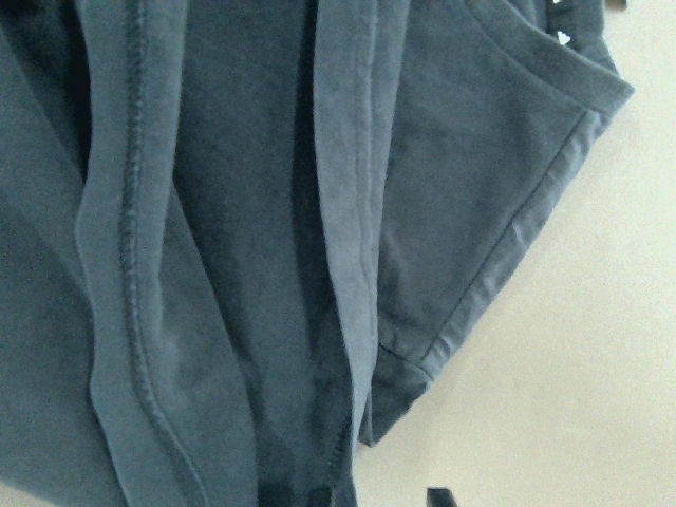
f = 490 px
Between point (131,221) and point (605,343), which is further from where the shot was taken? Point (605,343).
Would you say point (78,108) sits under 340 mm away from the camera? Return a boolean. True
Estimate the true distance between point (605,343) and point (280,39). About 188 mm.
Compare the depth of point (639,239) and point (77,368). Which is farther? Point (639,239).
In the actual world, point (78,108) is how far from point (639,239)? About 233 mm.
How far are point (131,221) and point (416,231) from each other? About 105 mm.
